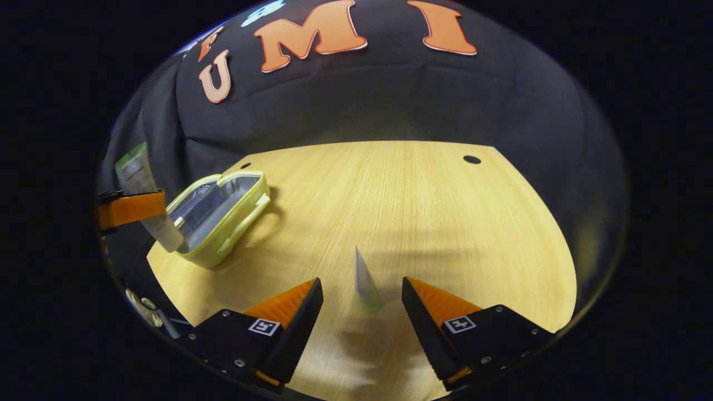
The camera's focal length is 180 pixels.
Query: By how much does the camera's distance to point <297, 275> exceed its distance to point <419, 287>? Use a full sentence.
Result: The additional distance from the camera to point <297, 275>, beyond point <419, 287>, is 0.120 meters.
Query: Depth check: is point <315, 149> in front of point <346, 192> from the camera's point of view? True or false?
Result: false
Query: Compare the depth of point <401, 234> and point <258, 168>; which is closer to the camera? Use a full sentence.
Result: Looking at point <401, 234> and point <258, 168>, what sits nearer the lens is point <401, 234>.
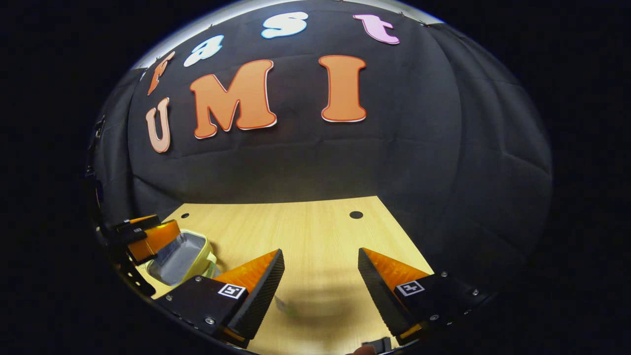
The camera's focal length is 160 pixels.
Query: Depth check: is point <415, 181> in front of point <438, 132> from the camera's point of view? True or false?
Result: false
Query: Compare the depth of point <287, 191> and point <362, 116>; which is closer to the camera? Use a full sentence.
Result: Looking at point <287, 191> and point <362, 116>, what sits nearer the lens is point <362, 116>.
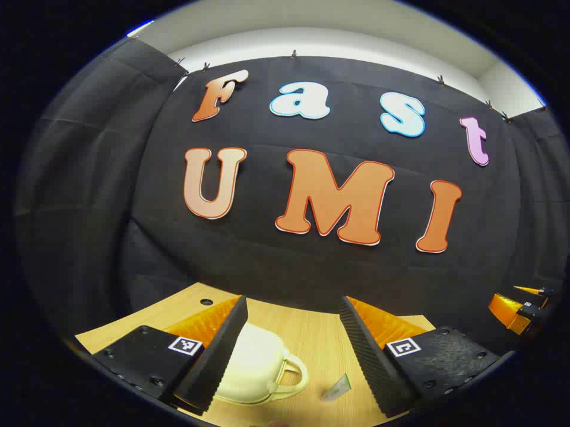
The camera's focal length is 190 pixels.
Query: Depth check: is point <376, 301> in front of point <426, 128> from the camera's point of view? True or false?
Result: false
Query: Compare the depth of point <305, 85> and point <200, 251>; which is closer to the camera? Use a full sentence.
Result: Looking at point <305, 85> and point <200, 251>, what sits nearer the lens is point <305, 85>.
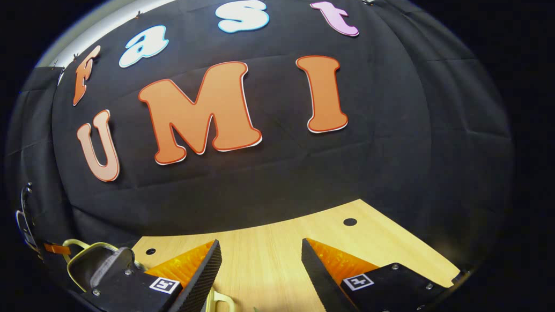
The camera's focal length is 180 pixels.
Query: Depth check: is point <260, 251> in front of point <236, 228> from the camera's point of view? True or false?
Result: true
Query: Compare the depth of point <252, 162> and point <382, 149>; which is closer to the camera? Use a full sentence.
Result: Looking at point <252, 162> and point <382, 149>, what sits nearer the lens is point <252, 162>.
